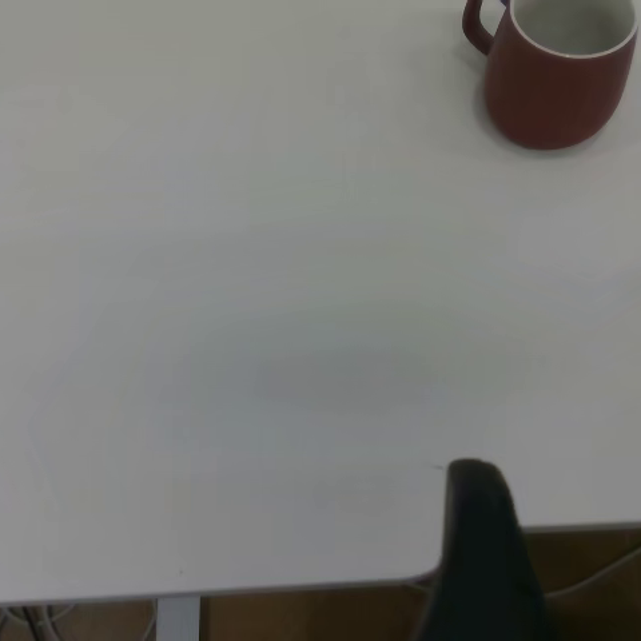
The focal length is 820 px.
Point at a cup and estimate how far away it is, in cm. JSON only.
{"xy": [558, 67], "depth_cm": 50.8}
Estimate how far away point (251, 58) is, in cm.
61.6
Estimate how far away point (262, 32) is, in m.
0.627
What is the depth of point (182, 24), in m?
0.631
